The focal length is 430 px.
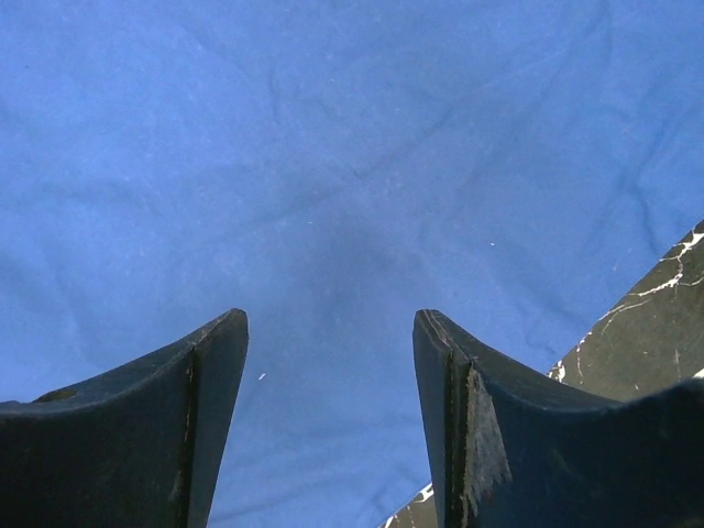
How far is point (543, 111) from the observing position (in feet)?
0.76

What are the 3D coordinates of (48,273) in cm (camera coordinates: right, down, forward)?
(-17.3, 0.3, 24.4)

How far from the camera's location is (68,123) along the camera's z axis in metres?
0.23

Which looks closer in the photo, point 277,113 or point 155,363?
point 155,363

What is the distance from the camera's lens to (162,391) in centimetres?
8.0

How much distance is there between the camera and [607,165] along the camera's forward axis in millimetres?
236

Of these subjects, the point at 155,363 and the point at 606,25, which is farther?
the point at 606,25

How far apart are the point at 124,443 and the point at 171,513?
0.03 meters

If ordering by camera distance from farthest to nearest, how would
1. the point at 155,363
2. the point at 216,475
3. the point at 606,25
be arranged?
the point at 606,25 → the point at 216,475 → the point at 155,363

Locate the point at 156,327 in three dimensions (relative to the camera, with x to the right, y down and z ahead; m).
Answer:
(-0.113, 0.034, 0.248)

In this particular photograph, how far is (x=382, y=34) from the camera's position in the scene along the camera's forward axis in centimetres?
22.8

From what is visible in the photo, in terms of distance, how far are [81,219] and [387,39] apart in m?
0.20

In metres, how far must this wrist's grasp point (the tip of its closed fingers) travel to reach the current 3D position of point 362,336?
0.10

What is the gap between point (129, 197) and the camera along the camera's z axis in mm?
238

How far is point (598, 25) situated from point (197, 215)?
0.24 m

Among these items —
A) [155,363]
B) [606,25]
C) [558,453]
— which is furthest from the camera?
[606,25]

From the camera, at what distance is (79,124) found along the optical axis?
0.23 m

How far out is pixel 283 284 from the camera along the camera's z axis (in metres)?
0.24

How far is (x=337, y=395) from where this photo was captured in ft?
0.83

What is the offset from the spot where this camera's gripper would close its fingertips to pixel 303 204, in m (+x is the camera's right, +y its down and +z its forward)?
(-0.019, -0.052, 0.090)

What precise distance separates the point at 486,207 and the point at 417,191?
3.9 centimetres

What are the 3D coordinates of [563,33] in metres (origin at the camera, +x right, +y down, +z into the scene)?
(0.112, -0.125, 0.227)

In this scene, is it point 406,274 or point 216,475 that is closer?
point 216,475

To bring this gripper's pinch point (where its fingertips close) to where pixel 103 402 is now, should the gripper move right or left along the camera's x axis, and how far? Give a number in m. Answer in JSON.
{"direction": "left", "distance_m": 0.030}

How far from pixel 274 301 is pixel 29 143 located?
16.0 cm

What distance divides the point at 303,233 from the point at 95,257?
0.390 feet

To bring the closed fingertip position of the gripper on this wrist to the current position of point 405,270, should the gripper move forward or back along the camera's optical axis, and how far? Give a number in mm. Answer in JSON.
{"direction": "forward", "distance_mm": 94}
